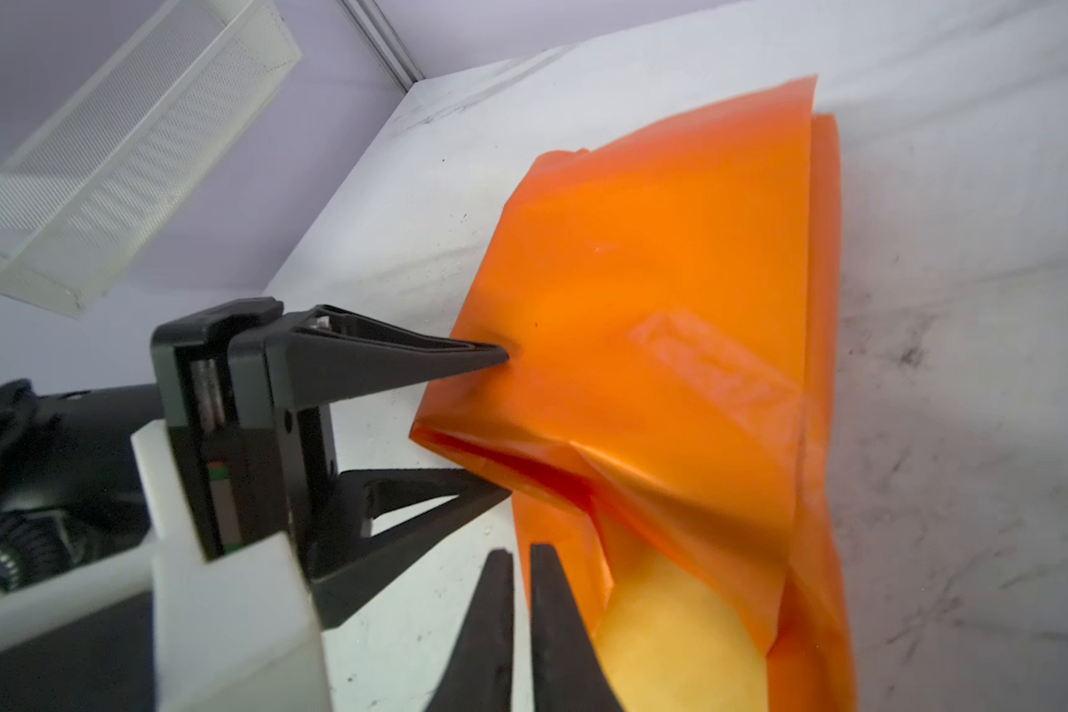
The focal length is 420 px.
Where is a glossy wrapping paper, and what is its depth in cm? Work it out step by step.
Position in the image: (654, 294)
Edges: (420, 406), (831, 394)
Span in the image = sqrt((831 - 420)^2 + (406 - 394)^2) = 411 px
True span ≈ 13.8 cm
Depth = focal length * true span / span in the image = 420 * 13.8 / 411 = 14.1 cm
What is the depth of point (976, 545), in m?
0.135
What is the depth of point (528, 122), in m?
0.404
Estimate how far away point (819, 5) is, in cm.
28.3
